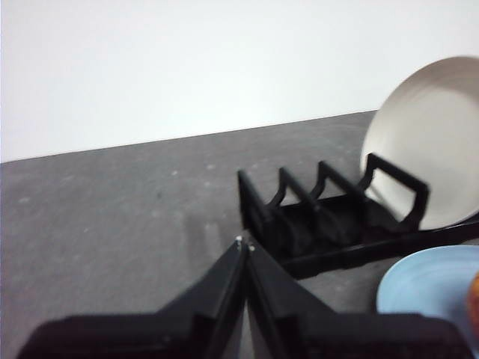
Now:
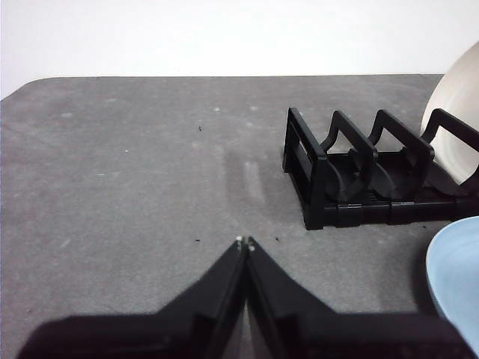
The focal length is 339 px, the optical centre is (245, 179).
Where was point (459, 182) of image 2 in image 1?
[400, 219]
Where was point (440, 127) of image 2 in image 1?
[377, 168]
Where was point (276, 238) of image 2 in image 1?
hidden
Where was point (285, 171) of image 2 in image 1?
[244, 228]
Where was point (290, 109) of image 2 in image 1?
[239, 172]
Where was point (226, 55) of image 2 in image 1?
[180, 119]
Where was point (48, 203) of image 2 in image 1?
[8, 300]
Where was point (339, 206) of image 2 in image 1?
[295, 258]
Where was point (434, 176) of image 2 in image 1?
[377, 216]
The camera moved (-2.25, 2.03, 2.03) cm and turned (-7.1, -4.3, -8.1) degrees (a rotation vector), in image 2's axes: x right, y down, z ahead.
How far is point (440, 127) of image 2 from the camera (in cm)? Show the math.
Match in image 1: (377, 168)
Lens distortion: small
Corrected for the turn = (377, 168) rotated by (7.1, 4.3, 8.1) degrees = (412, 146)
Disparity in x = 412 - 440 = -28 px
Pixels from centre = 412 - 245 = 167 px
Depth = (focal length · move right - pixels from centre · move ahead) / disparity = (339 · (-2.25) - 167 · 2.03) / (-28) = (-762.75 - 339.01) / (-28) = -1101.76 / (-28) = 39.3 cm
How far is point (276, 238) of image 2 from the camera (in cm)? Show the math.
Match in image 1: hidden, so can't triangulate
Estimated depth ≈ 31.1 cm
